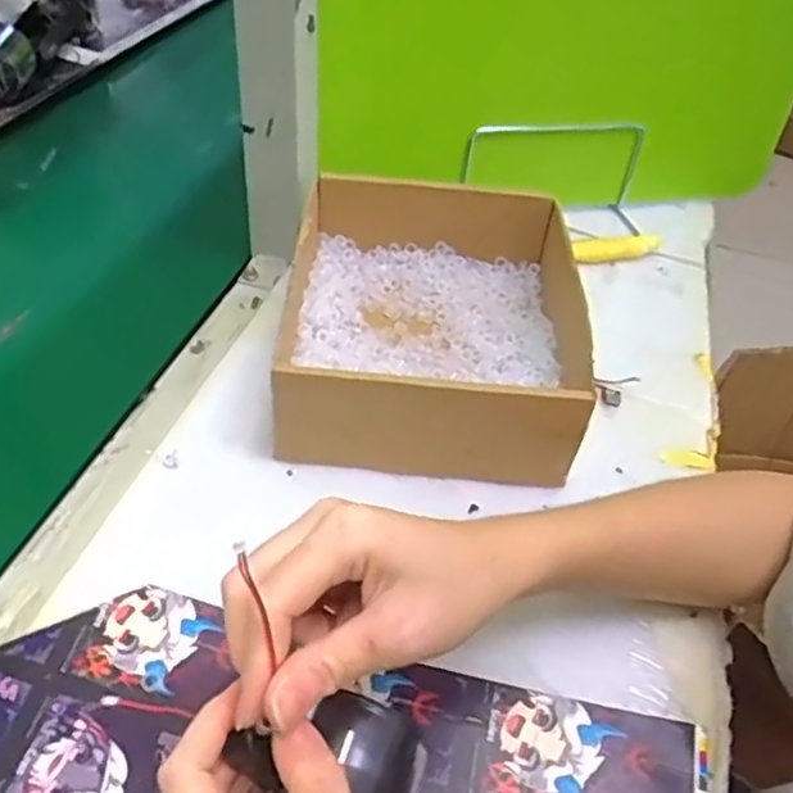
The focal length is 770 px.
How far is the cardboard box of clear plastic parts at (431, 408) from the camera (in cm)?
48.5
